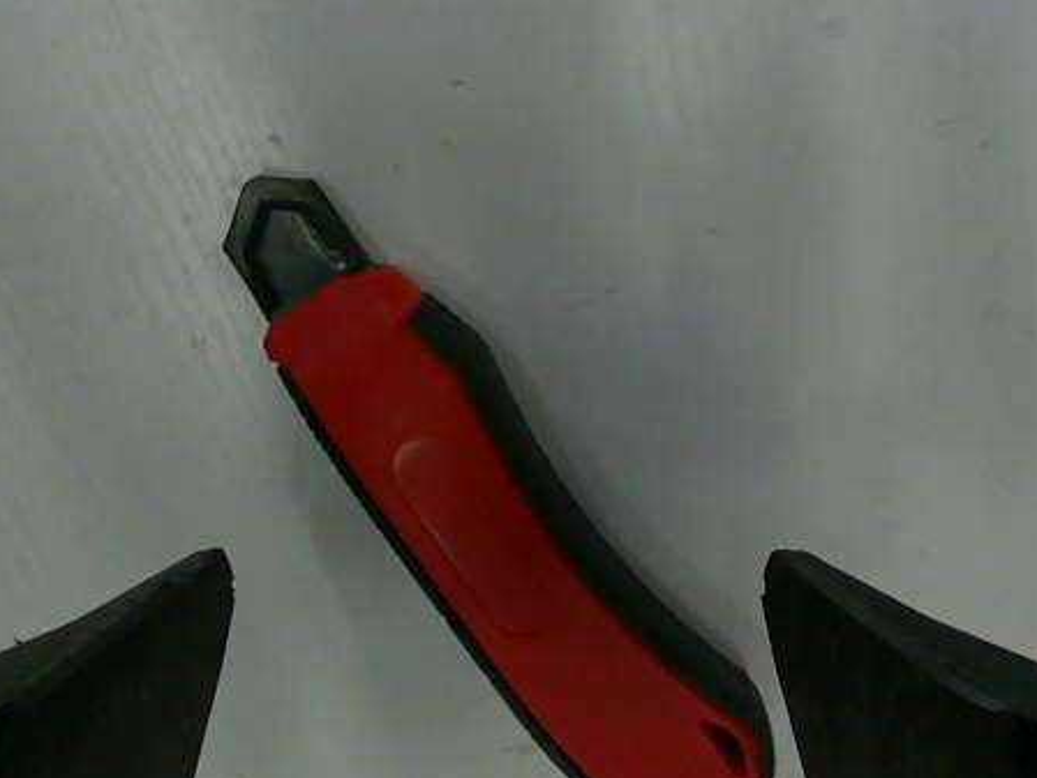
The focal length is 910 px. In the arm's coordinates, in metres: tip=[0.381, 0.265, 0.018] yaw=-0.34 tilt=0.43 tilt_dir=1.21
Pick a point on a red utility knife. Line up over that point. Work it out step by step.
Red utility knife: at (629, 700)
Where the gripper would land: (493, 548)
Error right in the picture: about 0.025 m
Error up in the picture: about -0.032 m
Picture right, in the arm's axes = (cos(yaw), sin(yaw)) = (cos(-0.34), sin(-0.34)) = (0.943, -0.333)
Picture up, in the arm's axes = (-sin(yaw), cos(yaw)) = (0.333, 0.943)
Move = error right * picture right + error up * picture up = 0.025 * (0.943, -0.333) + (-0.032) * (0.333, 0.943) = (0.013, -0.039) m
New position = tip + move = (0.381, 0.265) + (0.013, -0.039) = (0.394, 0.226) m
Length of the move = sqrt(0.013^2 + (-0.039)^2) = 0.041 m
Lined up before moving (within 0.02 m)? 0.041 >= 0.02, so no
